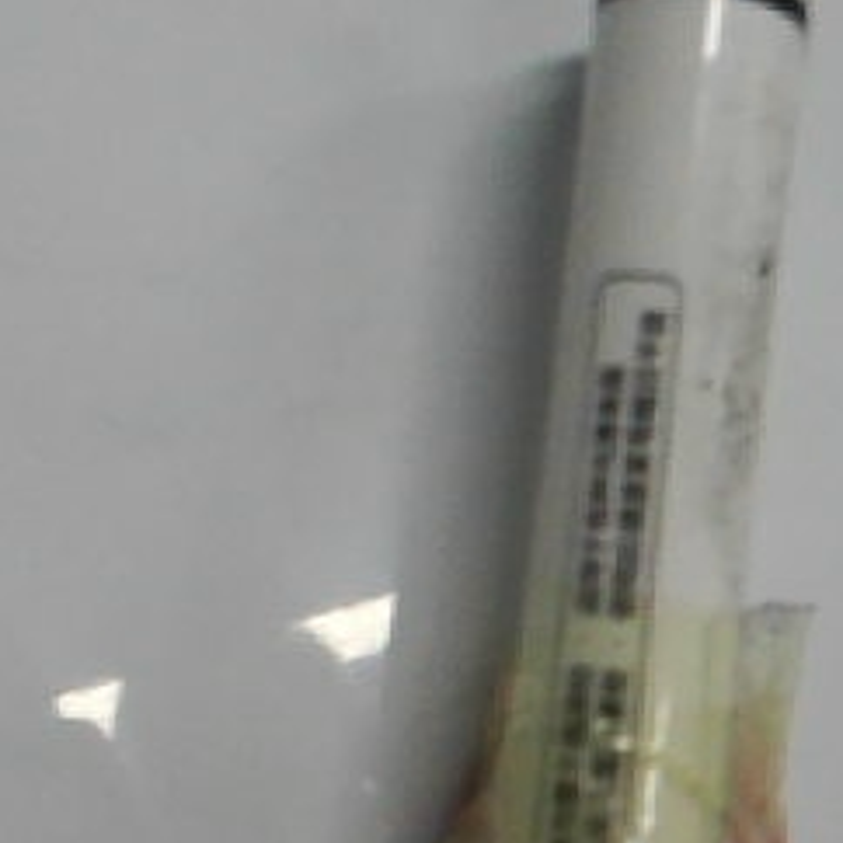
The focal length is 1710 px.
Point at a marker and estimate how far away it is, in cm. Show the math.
Location: (611, 795)
Edge pixels: (514, 666), (732, 692)
Size in pixels = √((732 - 514)² + (692 - 666)²) = 220 px
True size ≈ 1.5 cm
Distance = focal length × true size / size in pixels = 1710 × 1.5 / 220 = 11.7 cm
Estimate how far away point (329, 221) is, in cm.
12.3
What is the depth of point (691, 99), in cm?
10.9
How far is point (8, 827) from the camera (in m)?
0.119
